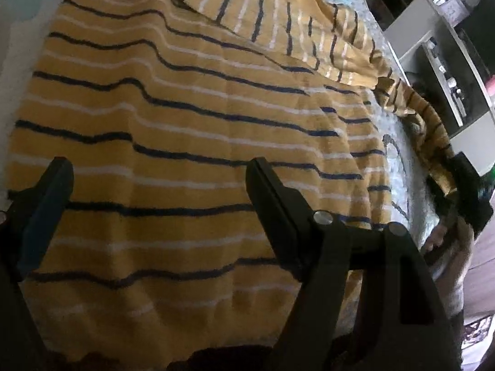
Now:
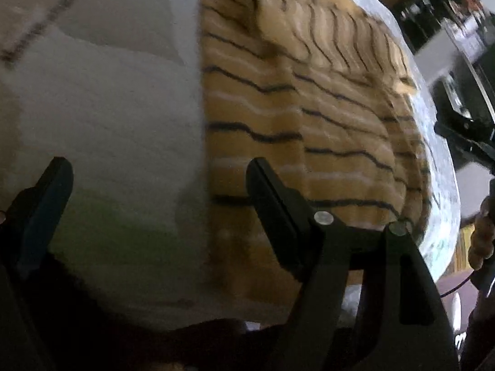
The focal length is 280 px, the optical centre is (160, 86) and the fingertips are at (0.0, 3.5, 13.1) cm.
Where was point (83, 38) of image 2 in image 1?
out of view
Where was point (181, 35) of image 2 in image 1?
[7, 78]
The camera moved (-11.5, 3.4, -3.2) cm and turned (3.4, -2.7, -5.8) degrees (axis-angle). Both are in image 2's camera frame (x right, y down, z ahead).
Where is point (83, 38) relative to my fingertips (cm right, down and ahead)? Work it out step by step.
In image 1: out of view, so can't triangulate
Depth by eye ~ 17.7 cm
Right of the camera = (x - centre x) * depth / focal length = (83 - 160) * 17.7 / 280 = -4.9 cm
Down from the camera = (y - centre y) * depth / focal length = (38 - 86) * 17.7 / 280 = -3.0 cm
Offset = (right, down, depth) - fingertips = (-4.9, -3.0, 17.7) - (0.0, 3.5, 13.1) = (-4.9, -6.5, 4.6) cm
Between the fingers? no
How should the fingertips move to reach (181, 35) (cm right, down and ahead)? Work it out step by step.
In image 1: (7, 78)
Lens distortion: too large to triangulate
Depth by eye ~ 21.5 cm
Right of the camera = (x - centre x) * depth / focal length = (181 - 160) * 21.5 / 280 = 1.6 cm
Down from the camera = (y - centre y) * depth / focal length = (35 - 86) * 21.5 / 280 = -3.9 cm
Offset = (right, down, depth) - fingertips = (1.6, -3.9, 21.5) - (0.0, 3.5, 13.1) = (1.6, -7.4, 8.4) cm
Between the fingers? no
